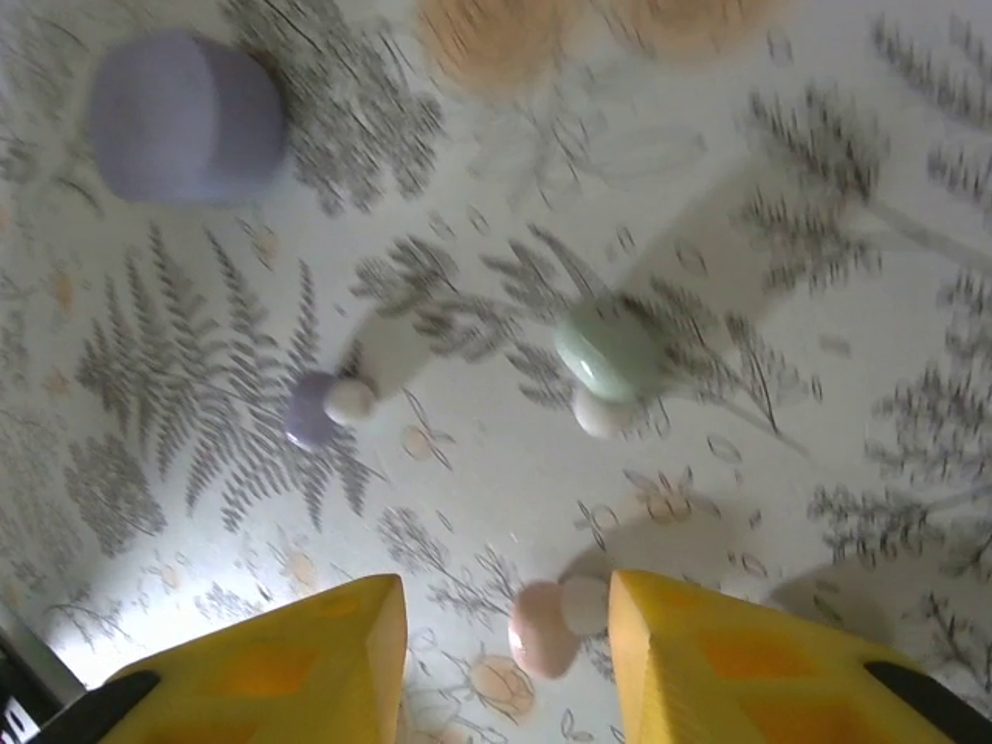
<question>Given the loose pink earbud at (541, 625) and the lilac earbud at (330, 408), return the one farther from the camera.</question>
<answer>lilac earbud</answer>
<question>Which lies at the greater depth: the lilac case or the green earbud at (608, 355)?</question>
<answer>lilac case</answer>
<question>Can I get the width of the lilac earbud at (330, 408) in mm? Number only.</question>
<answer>22</answer>
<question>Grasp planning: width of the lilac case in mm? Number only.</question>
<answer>40</answer>
